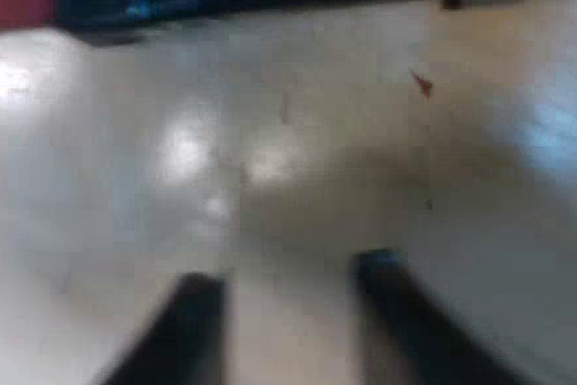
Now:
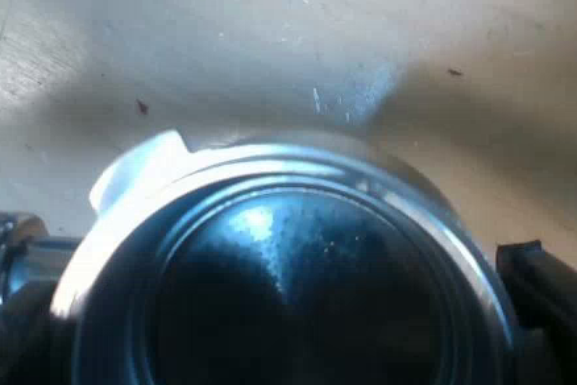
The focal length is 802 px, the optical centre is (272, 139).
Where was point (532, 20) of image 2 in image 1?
out of view
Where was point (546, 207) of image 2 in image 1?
out of view
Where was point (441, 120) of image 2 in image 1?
out of view
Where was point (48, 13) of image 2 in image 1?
out of view
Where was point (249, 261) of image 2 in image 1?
out of view
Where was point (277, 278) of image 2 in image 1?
out of view
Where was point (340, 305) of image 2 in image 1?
out of view
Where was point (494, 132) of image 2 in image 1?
out of view
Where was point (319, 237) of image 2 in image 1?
out of view
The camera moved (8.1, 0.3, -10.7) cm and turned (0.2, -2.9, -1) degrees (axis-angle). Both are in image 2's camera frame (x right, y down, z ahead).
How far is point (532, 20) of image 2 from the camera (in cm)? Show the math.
In image 1: out of view, so can't triangulate
Depth ~ 22.9 cm
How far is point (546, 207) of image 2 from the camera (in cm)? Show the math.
In image 1: out of view, so can't triangulate
Depth ~ 23.4 cm
